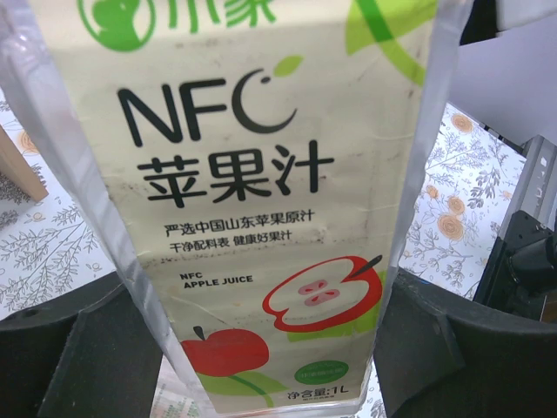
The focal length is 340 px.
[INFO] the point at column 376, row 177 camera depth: 6.0 cm
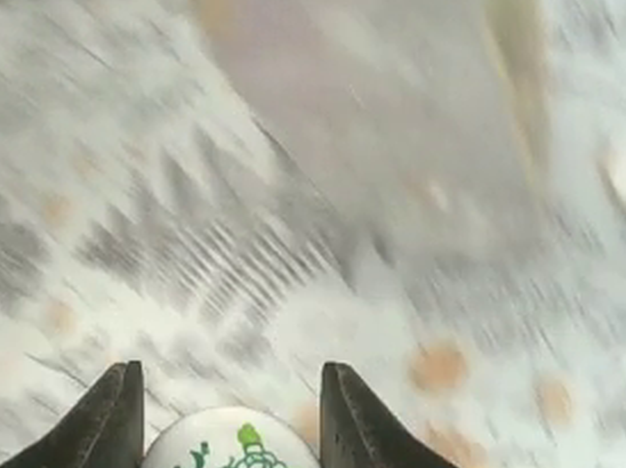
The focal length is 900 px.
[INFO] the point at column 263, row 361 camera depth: 38.4 cm
